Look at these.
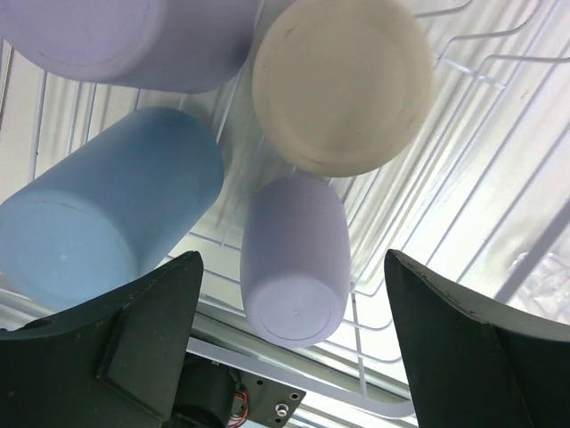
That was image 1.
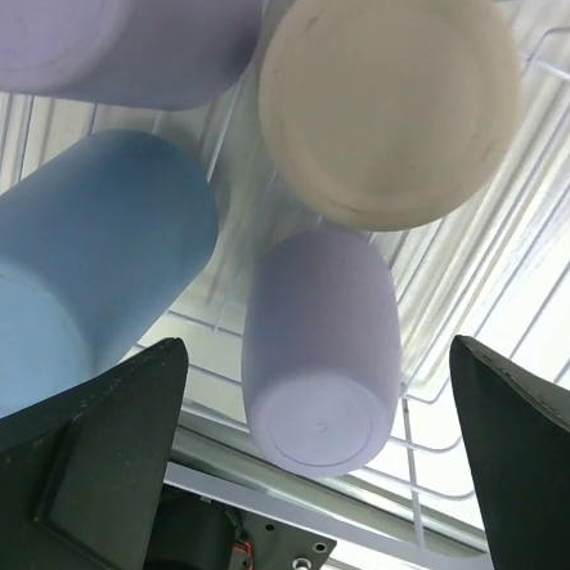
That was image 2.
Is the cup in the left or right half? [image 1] Left.
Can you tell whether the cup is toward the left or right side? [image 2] Left.
